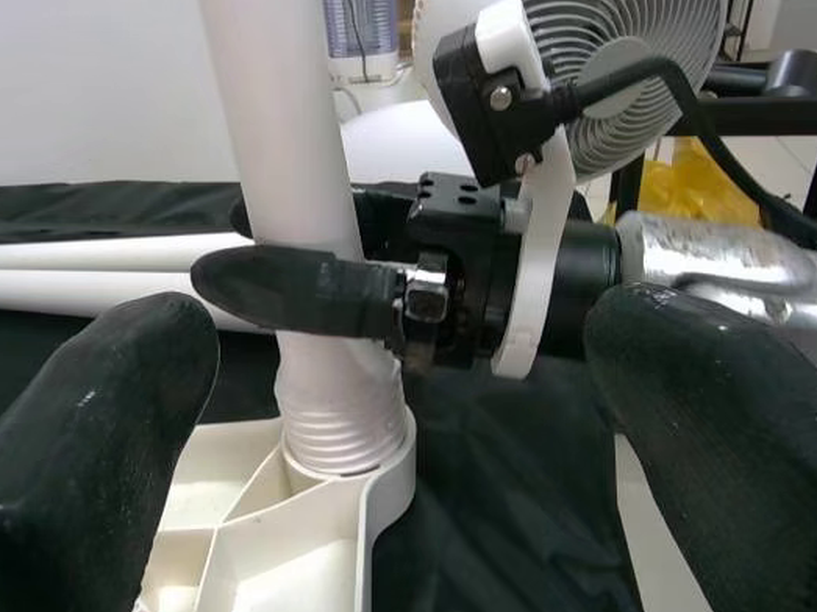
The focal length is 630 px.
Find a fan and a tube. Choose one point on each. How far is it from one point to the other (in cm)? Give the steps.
Fan: pixel (624, 0), depth ≈ 40.1 cm
Tube: pixel (47, 292), depth ≈ 40.4 cm
Gap in the image plane ≈ 41.7 cm
Depth gap = 40.4 - 40.1 = 0.3 cm
Straight-line distance = sqrt(gap in the image plane^2 + depth gap^2) = sqrt(41.7^2 + 0.3^2) = 41.7 cm
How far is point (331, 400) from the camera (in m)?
0.24
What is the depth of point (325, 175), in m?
0.21
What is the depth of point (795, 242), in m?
0.21
